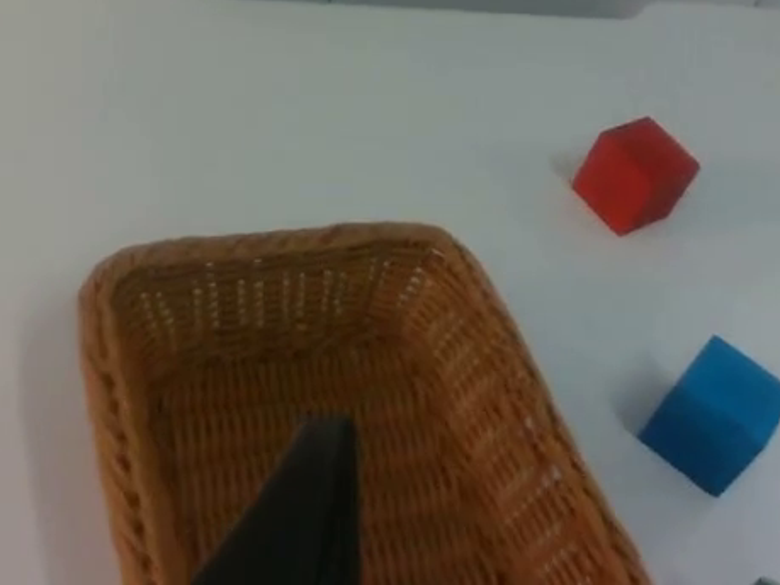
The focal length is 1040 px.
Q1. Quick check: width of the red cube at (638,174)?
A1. 6.7 centimeters

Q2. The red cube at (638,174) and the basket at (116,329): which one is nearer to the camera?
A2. the basket

